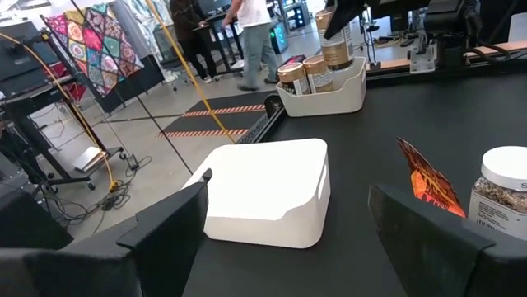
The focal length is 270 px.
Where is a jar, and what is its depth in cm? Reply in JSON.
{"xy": [319, 74], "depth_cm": 58.4}
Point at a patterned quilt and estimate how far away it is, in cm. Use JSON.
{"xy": [92, 37], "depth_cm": 427.3}
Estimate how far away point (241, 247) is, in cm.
36.9
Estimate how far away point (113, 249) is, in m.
0.057
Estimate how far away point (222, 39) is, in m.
4.729
